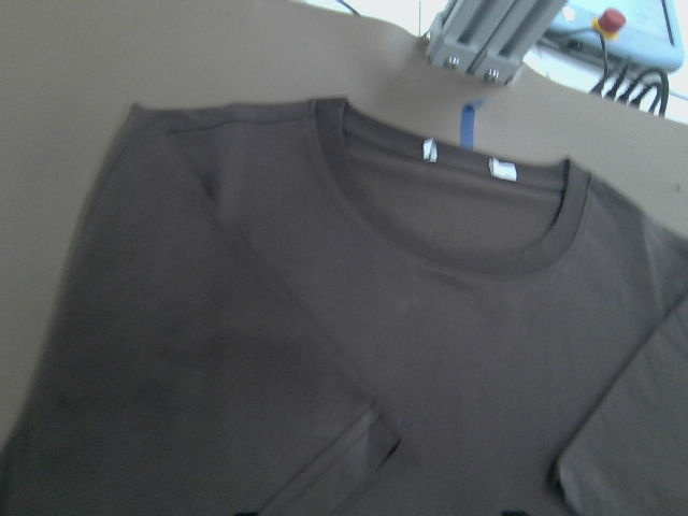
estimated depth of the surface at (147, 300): 9.6in
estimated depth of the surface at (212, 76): 12.2in
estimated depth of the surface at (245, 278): 10.3in
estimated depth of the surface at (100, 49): 11.6in
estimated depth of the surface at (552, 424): 10.8in
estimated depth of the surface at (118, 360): 9.0in
